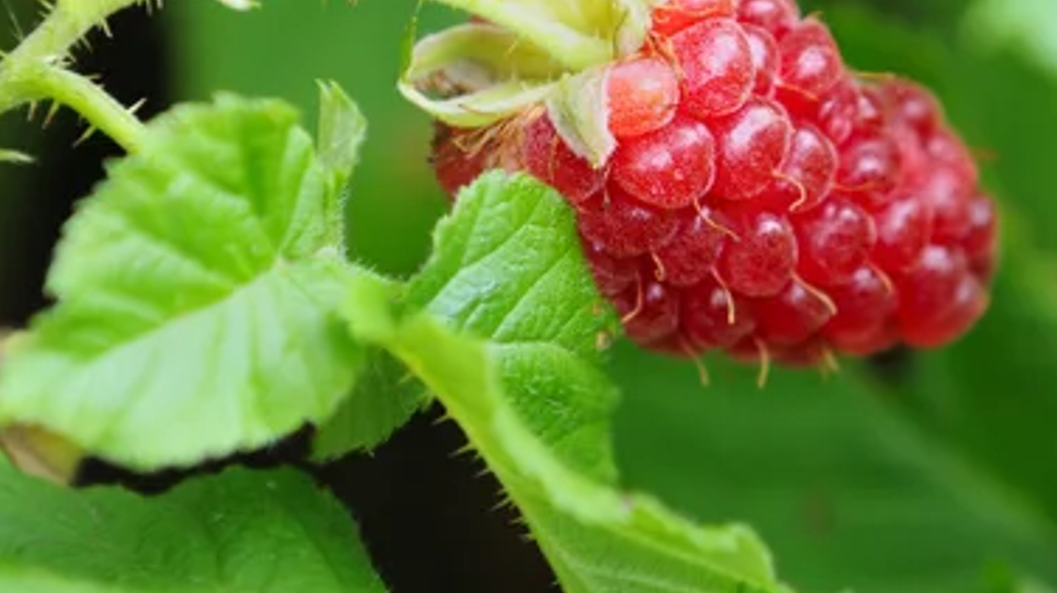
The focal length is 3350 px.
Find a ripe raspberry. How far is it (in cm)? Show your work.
Position in the image: (751, 178)
Opposite edges: (482, 26), (982, 302)
Size in the image = √((982 - 482)² + (302 - 26)²) = 571 px
Actual size ≈ 2.7 cm
Depth = focal length × actual size / size in the image = 3350 × 2.7 / 571 = 15.8 cm
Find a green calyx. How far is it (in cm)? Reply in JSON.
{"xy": [574, 9], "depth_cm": 15.5}
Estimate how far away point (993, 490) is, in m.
0.218
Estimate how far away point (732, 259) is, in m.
0.155
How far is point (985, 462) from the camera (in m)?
0.218
